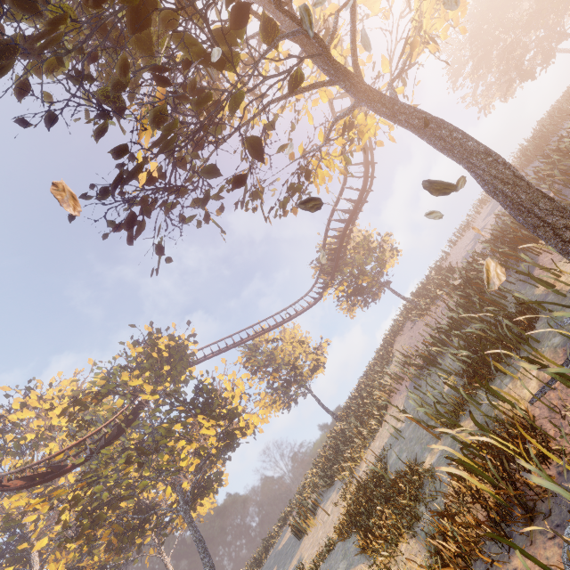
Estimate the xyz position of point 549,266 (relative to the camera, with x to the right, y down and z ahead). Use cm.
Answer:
(766, -53, 823)

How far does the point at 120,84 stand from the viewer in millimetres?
4082

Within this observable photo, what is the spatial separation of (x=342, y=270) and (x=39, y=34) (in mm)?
24549

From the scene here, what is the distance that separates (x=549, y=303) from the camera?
5195 mm

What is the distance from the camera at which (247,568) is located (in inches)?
1094

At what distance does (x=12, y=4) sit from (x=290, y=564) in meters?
22.2

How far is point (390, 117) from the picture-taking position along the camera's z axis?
211 inches

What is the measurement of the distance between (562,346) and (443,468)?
3422 mm

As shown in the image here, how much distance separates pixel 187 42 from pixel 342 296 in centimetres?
2440

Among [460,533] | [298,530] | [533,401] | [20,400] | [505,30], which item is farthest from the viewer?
[20,400]

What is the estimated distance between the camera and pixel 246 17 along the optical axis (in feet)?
12.3

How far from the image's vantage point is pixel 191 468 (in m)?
19.8

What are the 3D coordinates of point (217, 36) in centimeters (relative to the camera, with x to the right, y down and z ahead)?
(-96, -354, 406)

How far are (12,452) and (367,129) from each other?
39.5m

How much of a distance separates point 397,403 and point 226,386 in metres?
13.7

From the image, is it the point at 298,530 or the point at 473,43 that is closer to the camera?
the point at 298,530

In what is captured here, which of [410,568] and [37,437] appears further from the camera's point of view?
[37,437]

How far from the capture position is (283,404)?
31812 mm

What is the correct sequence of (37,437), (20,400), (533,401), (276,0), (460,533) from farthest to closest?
(37,437)
(20,400)
(533,401)
(460,533)
(276,0)

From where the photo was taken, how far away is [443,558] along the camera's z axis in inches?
176

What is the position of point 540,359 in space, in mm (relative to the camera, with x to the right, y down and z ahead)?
(5106, 1488, 5703)

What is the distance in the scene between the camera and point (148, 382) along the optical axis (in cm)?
2444

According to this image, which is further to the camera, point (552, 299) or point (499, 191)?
point (552, 299)
